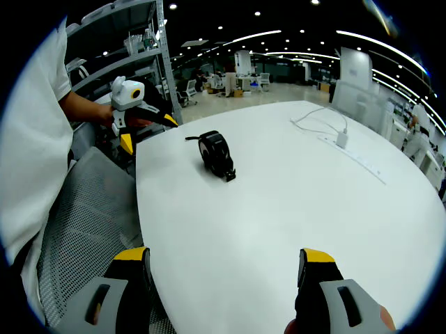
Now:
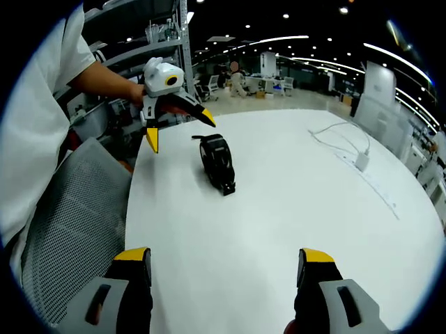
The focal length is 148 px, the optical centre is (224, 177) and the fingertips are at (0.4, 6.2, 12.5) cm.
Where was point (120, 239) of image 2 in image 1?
[135, 239]
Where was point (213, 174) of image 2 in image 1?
[215, 165]
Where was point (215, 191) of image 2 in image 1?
[218, 179]
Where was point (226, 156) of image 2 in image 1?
[224, 147]
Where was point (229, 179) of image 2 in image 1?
[229, 167]
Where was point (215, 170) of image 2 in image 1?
[216, 161]
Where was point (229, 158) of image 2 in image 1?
[227, 150]
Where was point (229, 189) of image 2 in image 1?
[231, 175]
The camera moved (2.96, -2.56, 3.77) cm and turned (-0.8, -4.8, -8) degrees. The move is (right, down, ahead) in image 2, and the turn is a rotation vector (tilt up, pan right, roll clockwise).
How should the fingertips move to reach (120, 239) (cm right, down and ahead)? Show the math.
Match in image 1: (135, 239)
Lens distortion: too large to triangulate
Estimated depth ≈ 21.9 cm
Right of the camera ≈ -20.4 cm
Down from the camera ≈ 12.2 cm
From the fingertips = (right, down, depth) − fingertips = (-20.4, 12.2, 21.9) − (0.4, 6.2, 12.5) = (-20.8, 6.0, 9.4) cm
Would closing now pinch that exact spot? no
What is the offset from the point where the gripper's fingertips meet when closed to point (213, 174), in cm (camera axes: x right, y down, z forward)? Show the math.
Match in image 1: (215, 165)
Lens distortion: small
Without the rotation = (215, 165) rotated by (0.8, 4.8, 8) degrees = (229, 163)
Shift in x = 229 − 213 = 16 px
Pixels from centre = 229 − 224 = 5 px
Depth = (focal length × move right − pixels from centre × move ahead) / shift = (148 × 2.96 − 5 × 3.77) / 16 = (438.08 − 18.85) / 16 = 419.23 / 16 = 26.2 cm
Right of the camera = (x − centre x) × depth / focal length = (213 − 224) × 26.2 / 148 = -1.9 cm
Down from the camera = (y − centre y) × depth / focal length = (174 − 177) × 26.2 / 148 = -0.5 cm
From the fingertips = (right, down, depth) − fingertips = (-1.9, -0.5, 26.2) − (0.4, 6.2, 12.5) = (-2.3, -6.7, 13.7) cm
Would closing now pinch that exact spot? no
